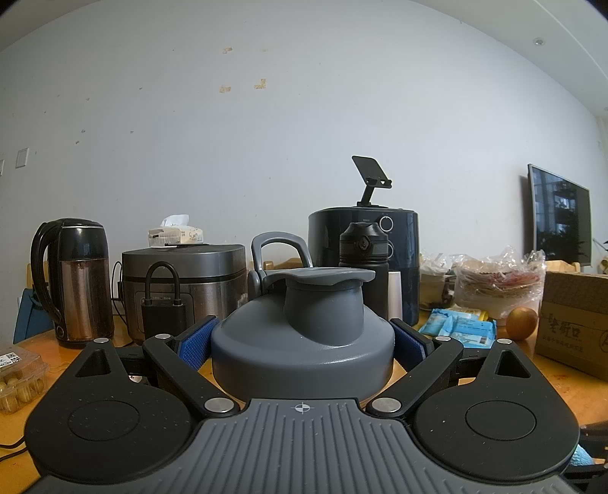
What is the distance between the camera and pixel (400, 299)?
21.4 inches.
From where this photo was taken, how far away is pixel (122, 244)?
35.9 inches.
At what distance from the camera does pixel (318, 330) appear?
4.1 inches.
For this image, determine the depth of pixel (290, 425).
2.3 inches.
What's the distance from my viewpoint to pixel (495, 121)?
44.5 inches.
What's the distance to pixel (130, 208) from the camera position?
35.8 inches.
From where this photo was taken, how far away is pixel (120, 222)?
35.6 inches.
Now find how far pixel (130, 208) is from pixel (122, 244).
5.5 inches.
